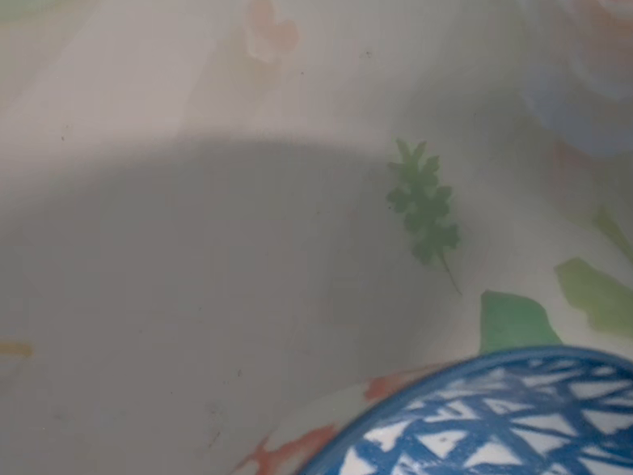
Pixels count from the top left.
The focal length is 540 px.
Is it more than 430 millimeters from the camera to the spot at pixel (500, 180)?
no

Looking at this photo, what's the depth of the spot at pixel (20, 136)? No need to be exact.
129 millimeters

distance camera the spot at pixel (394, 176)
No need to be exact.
182 millimeters

